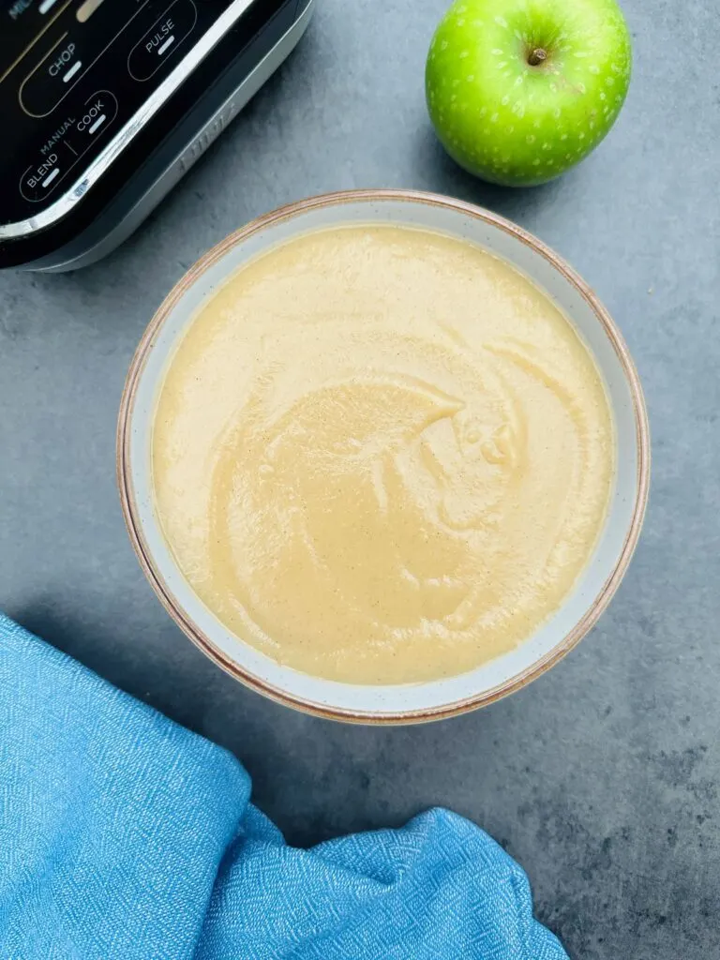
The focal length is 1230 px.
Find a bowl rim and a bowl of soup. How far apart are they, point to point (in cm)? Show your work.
Bowl rim: pixel (204, 638), depth ≈ 39.6 cm
Bowl of soup: pixel (382, 455), depth ≈ 39.7 cm
Difference across the image ≈ 8.3 cm
Depth difference = 39.7 - 39.6 = 0.1 cm
Total distance = sqrt(difference across the image^2 + depth difference^2) = sqrt(8.3^2 + 0.1^2) = 8.3 cm
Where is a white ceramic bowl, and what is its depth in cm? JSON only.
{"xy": [412, 693], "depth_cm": 40.9}
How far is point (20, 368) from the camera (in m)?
0.466
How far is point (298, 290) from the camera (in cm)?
40.3
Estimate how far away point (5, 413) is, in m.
0.468
